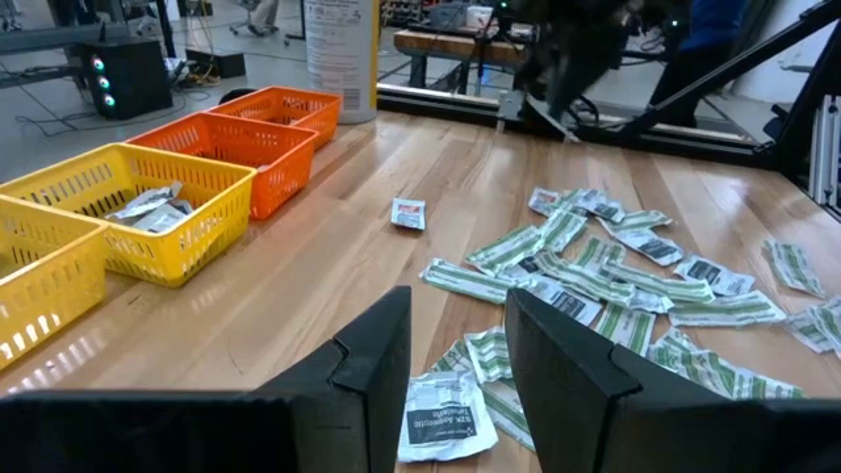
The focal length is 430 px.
Would a coin placed midway between the small packet at 408,209 and the white packet at 731,283 be on the left of the white packet at 731,283 in the photo? yes
Which way should a wrist camera swing, right or left, to re-center its view from the small packet at 408,209 to the white packet at 731,283? right
If someone viewed this photo upside down, would the small packet at 408,209 look higher than the white packet at 731,283 to them? no
To tow the yellow tray at 88,185 further from the centre of the photo, which side of it should the rope be tied to, right or left? left
